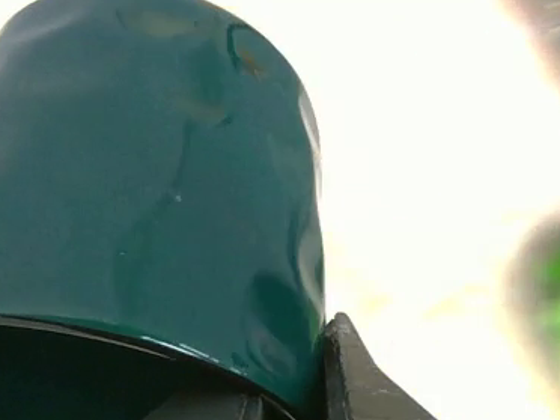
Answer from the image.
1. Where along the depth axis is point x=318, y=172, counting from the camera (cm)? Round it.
Looks like 14 centimetres.
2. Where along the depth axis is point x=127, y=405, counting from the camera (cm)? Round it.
Looks like 15 centimetres.
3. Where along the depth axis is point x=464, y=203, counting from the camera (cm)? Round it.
Looks like 43 centimetres.
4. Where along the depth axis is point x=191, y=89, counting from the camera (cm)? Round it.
Looks like 12 centimetres.
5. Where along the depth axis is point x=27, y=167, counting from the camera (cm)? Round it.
Looks like 10 centimetres.
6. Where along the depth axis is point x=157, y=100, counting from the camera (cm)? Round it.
Looks like 11 centimetres.
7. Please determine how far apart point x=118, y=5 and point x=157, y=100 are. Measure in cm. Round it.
Best guess: 3 centimetres.
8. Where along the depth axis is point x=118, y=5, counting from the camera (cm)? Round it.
The depth is 13 centimetres.
